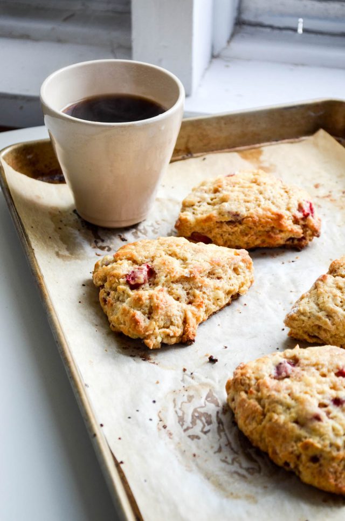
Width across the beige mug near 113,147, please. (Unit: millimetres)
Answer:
76
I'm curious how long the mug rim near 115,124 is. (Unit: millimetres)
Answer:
84
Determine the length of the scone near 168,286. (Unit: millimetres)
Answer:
86
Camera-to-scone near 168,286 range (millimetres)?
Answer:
523
